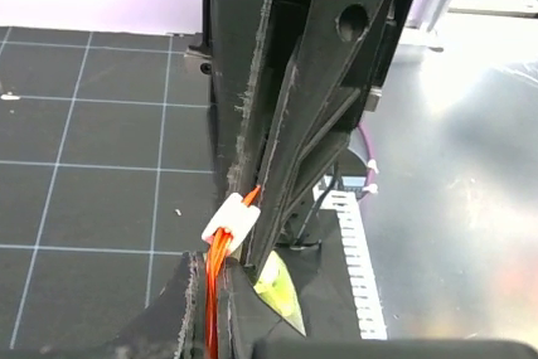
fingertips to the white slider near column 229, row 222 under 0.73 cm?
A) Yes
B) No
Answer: B
